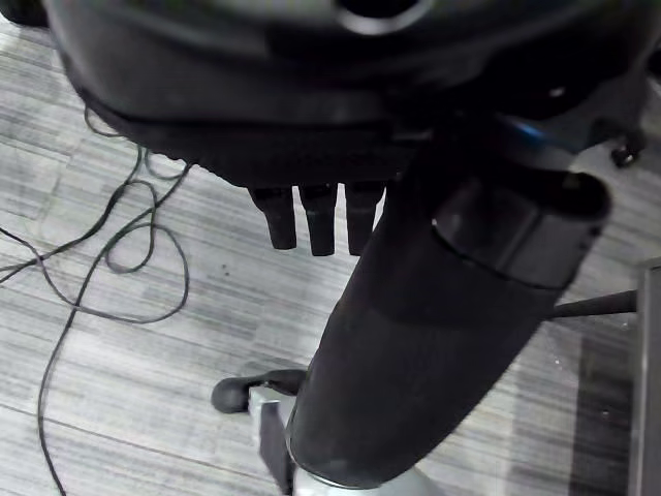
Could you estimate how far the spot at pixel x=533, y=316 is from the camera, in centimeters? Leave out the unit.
5.9

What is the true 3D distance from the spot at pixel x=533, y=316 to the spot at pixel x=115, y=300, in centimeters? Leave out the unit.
68.7

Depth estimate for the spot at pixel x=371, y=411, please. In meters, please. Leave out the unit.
0.079

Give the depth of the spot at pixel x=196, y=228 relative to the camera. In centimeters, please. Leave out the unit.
62.4

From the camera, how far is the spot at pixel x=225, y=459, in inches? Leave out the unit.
21.6

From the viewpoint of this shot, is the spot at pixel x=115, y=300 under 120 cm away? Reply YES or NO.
YES

